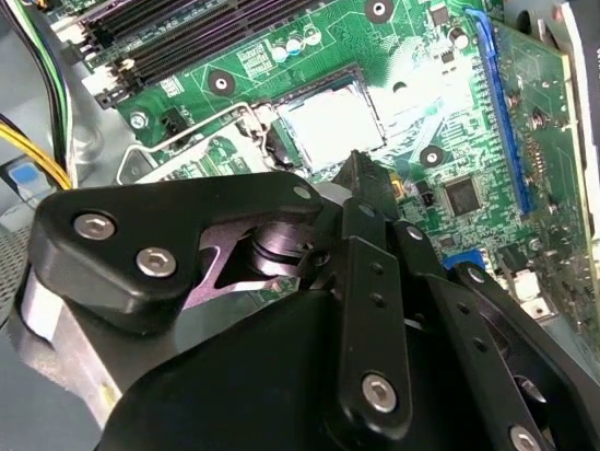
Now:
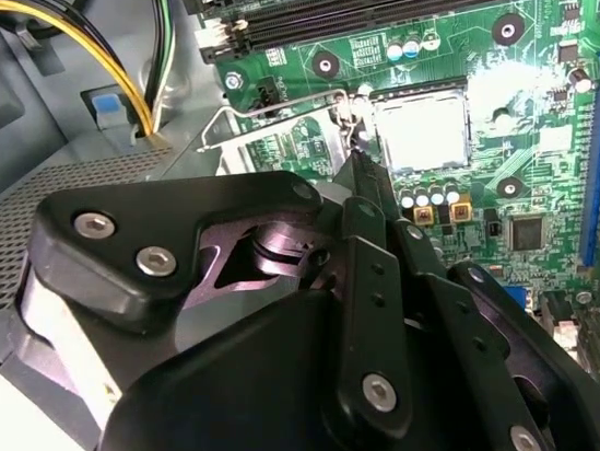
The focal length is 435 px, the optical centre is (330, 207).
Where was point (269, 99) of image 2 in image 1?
[176, 128]
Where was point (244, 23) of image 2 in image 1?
[130, 62]
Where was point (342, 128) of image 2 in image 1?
[254, 139]
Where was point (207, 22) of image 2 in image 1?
[96, 70]
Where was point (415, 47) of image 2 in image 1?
[298, 44]
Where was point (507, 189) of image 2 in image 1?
[430, 159]
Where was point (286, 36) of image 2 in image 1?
[174, 64]
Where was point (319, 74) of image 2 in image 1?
[218, 94]
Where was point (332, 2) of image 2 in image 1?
[207, 21]
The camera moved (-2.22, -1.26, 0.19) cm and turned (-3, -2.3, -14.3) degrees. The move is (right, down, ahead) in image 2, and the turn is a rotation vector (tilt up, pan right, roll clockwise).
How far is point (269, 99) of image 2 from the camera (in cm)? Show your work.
Match in image 1: (176, 128)
Lens distortion: small
Without the rotation = (176, 128) rotated by (3, 2.3, 14.3) degrees = (220, 72)
Shift in x = 220 - 269 = -49 px
Pixels from centre = 220 - 330 = -110 px
Depth = (focal length * move right - pixels from centre * move ahead) / shift = (435 * (-2.22) - (-110) * 0.19) / (-49) = (-965.7 - (-20.9)) / (-49) = -944.8 / (-49) = 19.3 cm
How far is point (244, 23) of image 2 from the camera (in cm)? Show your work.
Match in image 1: (130, 62)
Lens distortion: small
Without the rotation = (130, 62) rotated by (3, 2.3, 14.3) degrees = (191, -4)
Shift in x = 191 - 244 = -53 px
Pixels from centre = 191 - 330 = -139 px
Depth = (focal length * move right - pixels from centre * move ahead) / shift = (435 * (-2.22) - (-139) * 0.19) / (-53) = (-965.7 - (-26.41)) / (-53) = -939.29 / (-53) = 17.7 cm
